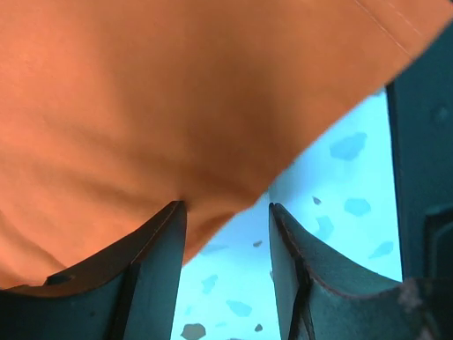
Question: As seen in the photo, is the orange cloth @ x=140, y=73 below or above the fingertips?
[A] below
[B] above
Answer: [B]

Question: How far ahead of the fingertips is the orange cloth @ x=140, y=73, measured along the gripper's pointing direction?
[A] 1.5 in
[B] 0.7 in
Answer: [B]

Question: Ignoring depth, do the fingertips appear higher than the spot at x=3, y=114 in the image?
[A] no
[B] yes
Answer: [A]

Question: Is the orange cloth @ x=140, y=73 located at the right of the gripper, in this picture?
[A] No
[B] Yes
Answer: [A]

